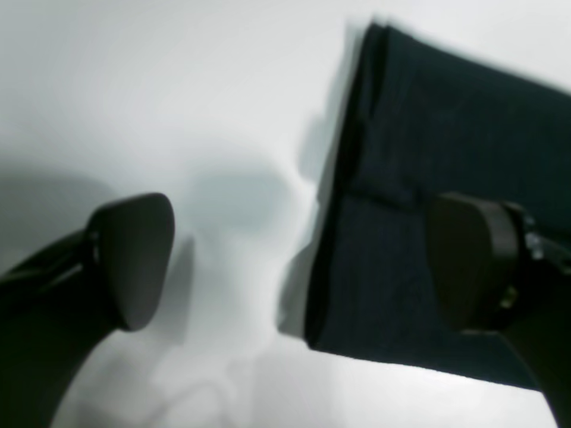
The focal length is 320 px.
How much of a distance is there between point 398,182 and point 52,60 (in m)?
0.181

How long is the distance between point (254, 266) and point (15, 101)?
13.1 cm

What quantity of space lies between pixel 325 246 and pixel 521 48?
189 millimetres

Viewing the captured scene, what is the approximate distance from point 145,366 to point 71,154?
0.330 ft

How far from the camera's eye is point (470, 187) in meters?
0.190

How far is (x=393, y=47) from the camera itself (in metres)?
0.181

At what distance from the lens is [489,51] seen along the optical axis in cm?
20.0

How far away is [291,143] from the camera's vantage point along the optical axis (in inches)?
6.65

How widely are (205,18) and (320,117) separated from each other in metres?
0.079

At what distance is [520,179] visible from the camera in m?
0.197

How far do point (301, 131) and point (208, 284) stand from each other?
90mm

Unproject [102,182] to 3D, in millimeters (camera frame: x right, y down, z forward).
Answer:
(-83, -14, 152)

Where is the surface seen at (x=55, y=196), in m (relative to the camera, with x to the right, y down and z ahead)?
(-0.101, -0.008, 0.148)

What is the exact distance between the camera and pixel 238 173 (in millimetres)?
163

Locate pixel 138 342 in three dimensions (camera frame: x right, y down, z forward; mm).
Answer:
(-65, 57, 147)

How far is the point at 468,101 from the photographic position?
0.194 metres

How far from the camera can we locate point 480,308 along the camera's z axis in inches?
2.61

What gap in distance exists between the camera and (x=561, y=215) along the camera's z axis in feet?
0.643
